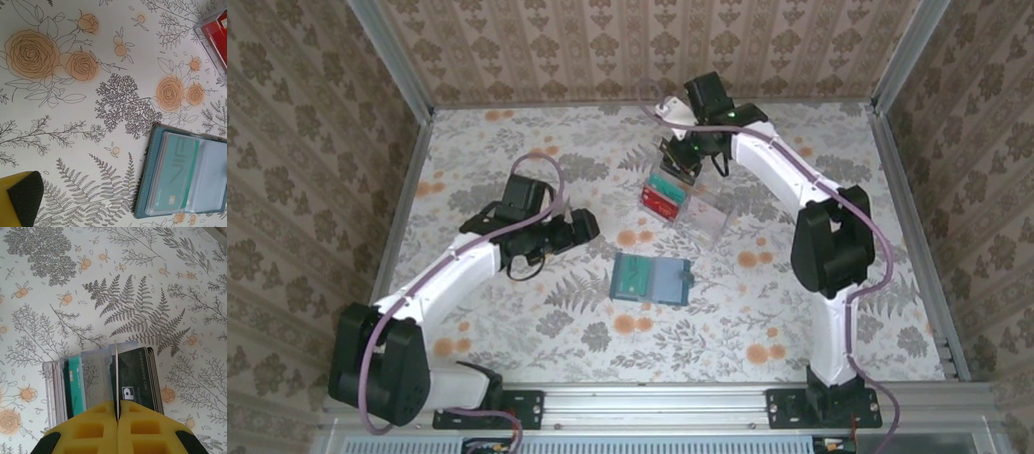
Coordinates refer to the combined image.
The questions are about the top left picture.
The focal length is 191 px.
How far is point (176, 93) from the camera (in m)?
0.23
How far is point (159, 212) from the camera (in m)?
0.22
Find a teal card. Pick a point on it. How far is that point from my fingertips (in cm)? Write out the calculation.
Where the fingertips would meet: at (134, 179), depth ≈ 9.4 cm
Teal card: at (175, 173), depth ≈ 22.6 cm
Forward = object depth - fingertip depth = 22.6 - 9.4 = 13.2 cm
Right of the fingertips ≈ 5.1 cm
Down from the fingertips ≈ 4.2 cm
Total distance = √(forward² + right² + down²) = √(13.2² + 5.1² + 4.2²) = 14.8 cm
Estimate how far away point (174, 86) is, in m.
0.23
